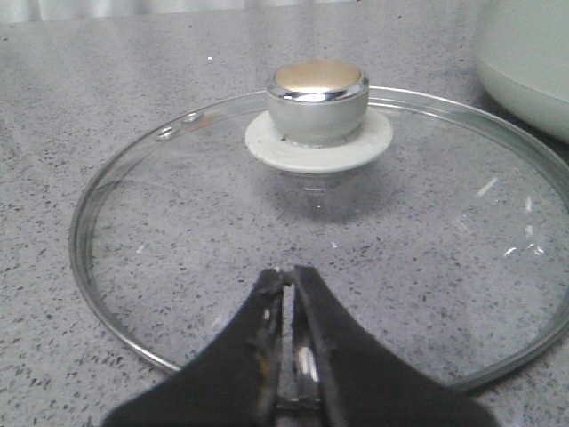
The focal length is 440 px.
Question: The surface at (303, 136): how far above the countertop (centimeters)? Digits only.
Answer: 4.6

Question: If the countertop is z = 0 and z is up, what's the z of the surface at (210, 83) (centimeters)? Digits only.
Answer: 0.0

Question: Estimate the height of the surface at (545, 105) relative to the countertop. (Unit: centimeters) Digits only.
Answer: 3.3

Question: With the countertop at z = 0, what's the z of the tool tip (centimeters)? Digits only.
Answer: 3.9

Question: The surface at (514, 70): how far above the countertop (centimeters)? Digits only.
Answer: 4.4

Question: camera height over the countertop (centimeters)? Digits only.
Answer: 13.3

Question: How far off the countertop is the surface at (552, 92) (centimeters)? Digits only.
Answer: 4.1

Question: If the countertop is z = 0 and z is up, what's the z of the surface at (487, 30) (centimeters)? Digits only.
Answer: 5.6

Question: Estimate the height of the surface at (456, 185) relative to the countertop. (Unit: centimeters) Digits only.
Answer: 0.0

